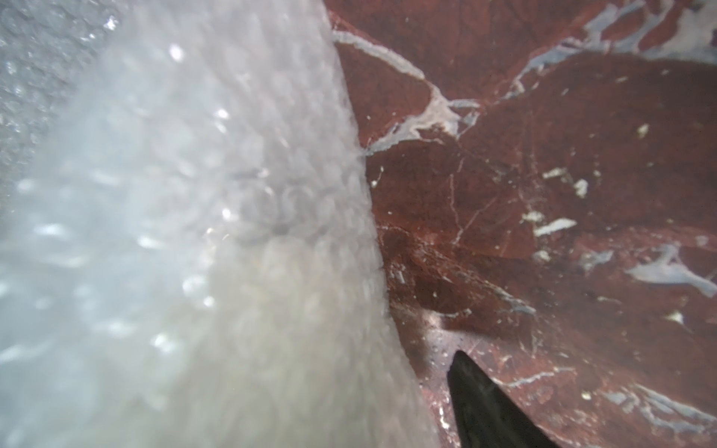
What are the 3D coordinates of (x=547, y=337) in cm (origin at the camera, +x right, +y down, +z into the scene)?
(7.8, 4.4, 10.1)

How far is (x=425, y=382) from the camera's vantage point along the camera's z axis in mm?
118

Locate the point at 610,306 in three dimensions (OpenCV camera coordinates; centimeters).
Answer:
(9.6, 3.0, 9.3)

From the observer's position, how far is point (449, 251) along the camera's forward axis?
101mm

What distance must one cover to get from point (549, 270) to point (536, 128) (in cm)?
4.9

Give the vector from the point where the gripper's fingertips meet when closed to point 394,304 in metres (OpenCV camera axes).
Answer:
(0.018, -0.016, 0.017)

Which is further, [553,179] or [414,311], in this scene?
[414,311]

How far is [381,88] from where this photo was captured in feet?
0.304

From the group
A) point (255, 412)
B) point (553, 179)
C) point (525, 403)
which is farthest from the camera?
point (525, 403)

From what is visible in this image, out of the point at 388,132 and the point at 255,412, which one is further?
the point at 388,132

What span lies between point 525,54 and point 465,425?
4.53 inches

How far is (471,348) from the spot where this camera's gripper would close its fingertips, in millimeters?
53

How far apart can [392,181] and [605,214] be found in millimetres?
74

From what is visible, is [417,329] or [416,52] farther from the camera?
[417,329]

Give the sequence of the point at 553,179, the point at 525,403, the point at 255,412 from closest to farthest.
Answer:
the point at 255,412 < the point at 553,179 < the point at 525,403

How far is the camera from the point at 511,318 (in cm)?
10.2

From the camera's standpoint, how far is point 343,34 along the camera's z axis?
0.299 ft

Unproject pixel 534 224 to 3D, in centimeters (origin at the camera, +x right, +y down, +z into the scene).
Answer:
(6.7, 0.1, 9.2)

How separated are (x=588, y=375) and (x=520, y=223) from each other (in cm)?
6.6

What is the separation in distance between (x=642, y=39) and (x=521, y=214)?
0.184 feet

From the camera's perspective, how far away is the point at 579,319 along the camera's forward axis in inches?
3.79

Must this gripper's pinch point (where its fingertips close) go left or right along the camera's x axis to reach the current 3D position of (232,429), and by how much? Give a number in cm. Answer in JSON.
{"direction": "left", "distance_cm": 3.0}

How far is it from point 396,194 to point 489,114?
0.134 ft

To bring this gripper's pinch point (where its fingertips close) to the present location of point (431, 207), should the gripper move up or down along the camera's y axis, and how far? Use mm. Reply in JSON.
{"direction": "up", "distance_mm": 56}

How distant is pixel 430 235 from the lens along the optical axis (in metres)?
0.101

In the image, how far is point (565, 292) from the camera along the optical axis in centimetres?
9.5

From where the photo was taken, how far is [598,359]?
0.098 metres
